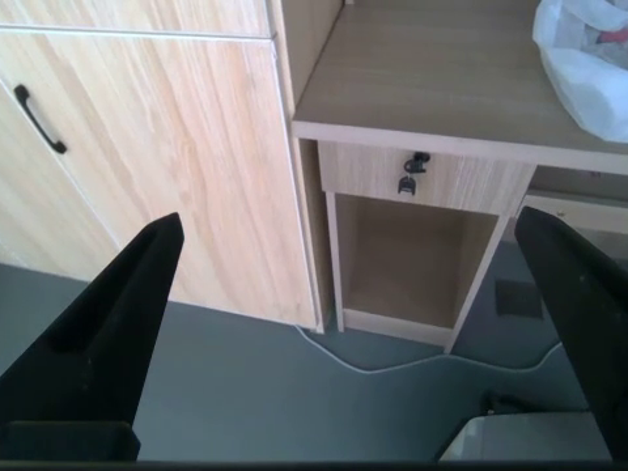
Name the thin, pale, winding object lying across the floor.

A cable

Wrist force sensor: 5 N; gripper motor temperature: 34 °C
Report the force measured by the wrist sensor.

5 N

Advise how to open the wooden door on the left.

Pull gently on its black handle

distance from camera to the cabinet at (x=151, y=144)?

around 63.4 cm

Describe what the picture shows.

Black gripper fingers frame a view of light wood furniture, including a door with a black handle and a desk with a locked-style drawer above an open shelf, on a grey floor with a pale cable.

